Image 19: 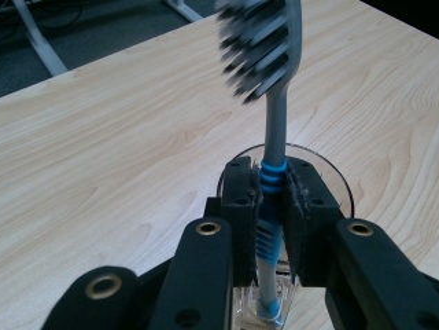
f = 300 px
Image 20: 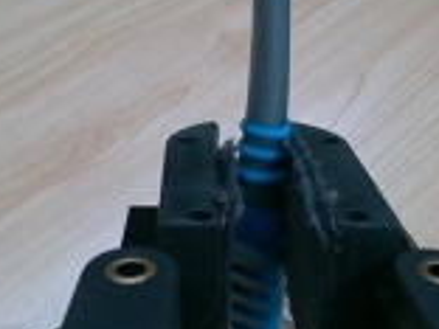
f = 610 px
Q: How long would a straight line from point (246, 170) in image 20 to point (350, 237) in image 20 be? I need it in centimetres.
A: 3.0 centimetres.
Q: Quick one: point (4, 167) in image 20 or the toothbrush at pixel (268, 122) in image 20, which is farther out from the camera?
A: Point (4, 167) in image 20.
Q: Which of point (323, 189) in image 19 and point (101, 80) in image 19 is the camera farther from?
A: Point (101, 80) in image 19.
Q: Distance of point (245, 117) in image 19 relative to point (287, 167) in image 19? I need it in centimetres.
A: 24.1 centimetres.
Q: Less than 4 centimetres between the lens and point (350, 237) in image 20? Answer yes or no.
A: No.
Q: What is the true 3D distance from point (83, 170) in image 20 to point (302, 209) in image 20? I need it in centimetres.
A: 22.9 centimetres.
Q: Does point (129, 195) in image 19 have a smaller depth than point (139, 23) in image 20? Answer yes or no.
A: Yes.
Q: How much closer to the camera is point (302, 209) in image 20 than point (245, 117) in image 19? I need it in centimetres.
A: 24.7 centimetres.
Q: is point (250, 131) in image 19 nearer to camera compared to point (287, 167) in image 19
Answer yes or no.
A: No.
